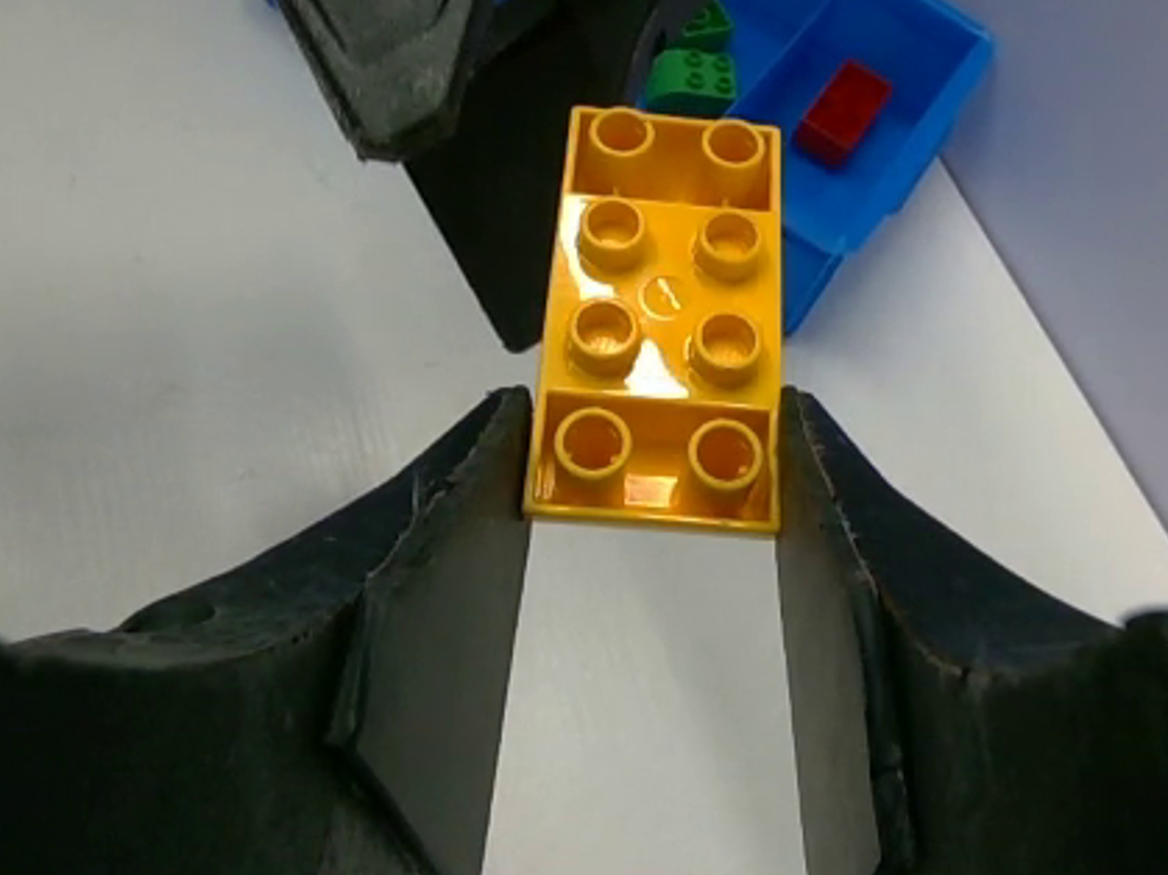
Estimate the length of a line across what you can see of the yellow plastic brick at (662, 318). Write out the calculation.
True size ~ 3.0 cm
Edge pixels: (546, 310), (779, 328)
Size in pixels = sqrt((779 - 546)**2 + (328 - 310)**2) = 234 px
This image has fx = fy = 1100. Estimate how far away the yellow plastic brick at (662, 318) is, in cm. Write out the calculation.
Depth = focal length * true size / size in pixels = 1100 * 3.0 / 234 = 14.1 cm
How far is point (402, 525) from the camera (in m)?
0.096
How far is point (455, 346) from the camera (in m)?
0.495
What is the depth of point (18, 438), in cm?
42.4
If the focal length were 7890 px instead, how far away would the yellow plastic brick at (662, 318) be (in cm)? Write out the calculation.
Depth = focal length * true size / size in pixels = 7890 * 3.0 / 234 = 101.2 cm
